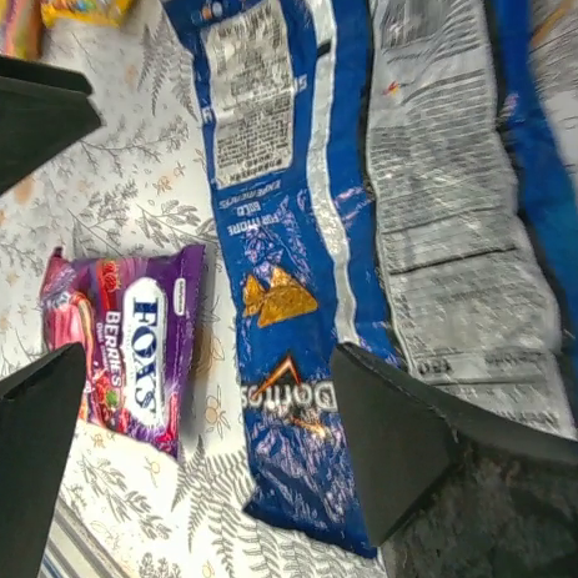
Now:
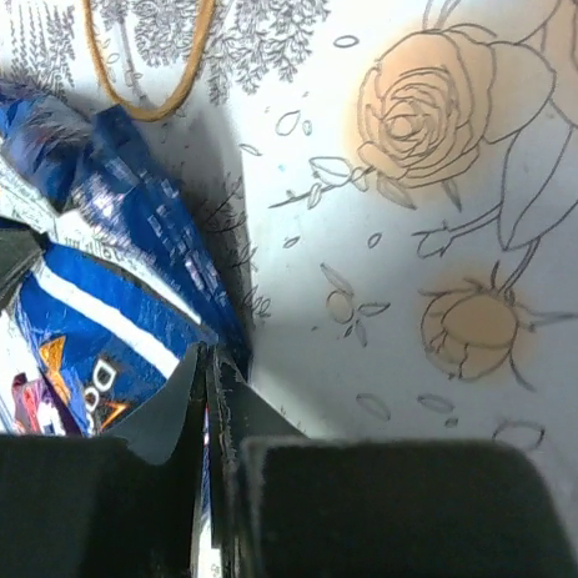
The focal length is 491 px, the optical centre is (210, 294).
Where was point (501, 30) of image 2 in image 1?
out of view
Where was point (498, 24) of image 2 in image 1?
out of view
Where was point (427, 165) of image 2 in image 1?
out of view
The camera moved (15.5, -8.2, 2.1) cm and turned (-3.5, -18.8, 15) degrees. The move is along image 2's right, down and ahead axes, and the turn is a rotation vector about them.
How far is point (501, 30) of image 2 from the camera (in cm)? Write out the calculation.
In image 1: out of view, so can't triangulate
Estimated depth ≈ 7.2 cm
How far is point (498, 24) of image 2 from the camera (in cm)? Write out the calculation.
In image 1: out of view, so can't triangulate
Estimated depth ≈ 7.2 cm
